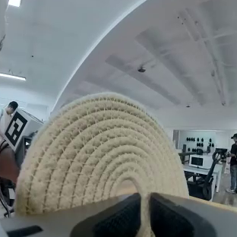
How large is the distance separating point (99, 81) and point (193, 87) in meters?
3.90

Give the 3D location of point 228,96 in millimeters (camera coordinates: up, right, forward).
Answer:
(1111, 4275, 3332)

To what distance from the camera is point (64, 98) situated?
313.2cm

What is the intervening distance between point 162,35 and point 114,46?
1.83 m

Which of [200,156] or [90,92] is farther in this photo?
[90,92]

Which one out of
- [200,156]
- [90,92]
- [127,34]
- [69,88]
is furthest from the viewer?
[90,92]

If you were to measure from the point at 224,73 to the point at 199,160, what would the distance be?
2741 mm

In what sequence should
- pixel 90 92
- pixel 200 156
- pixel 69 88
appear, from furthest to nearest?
pixel 90 92, pixel 69 88, pixel 200 156

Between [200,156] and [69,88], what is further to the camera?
[69,88]

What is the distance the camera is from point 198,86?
148.24 inches

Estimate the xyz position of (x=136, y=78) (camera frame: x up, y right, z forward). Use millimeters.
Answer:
(1527, 634, 4314)

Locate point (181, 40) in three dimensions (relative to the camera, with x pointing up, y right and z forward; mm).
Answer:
(1875, 1327, 2209)

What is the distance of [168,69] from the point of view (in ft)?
10.62

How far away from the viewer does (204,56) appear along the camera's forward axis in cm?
233.3

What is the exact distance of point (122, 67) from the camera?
150.49 inches

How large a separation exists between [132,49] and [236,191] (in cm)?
485.2

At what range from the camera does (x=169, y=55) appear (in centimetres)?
285.1

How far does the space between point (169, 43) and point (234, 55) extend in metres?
1.63

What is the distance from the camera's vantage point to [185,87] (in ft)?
12.69

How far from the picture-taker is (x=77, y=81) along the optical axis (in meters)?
2.12

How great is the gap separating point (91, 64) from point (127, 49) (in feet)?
6.33

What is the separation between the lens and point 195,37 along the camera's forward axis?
72.70 inches
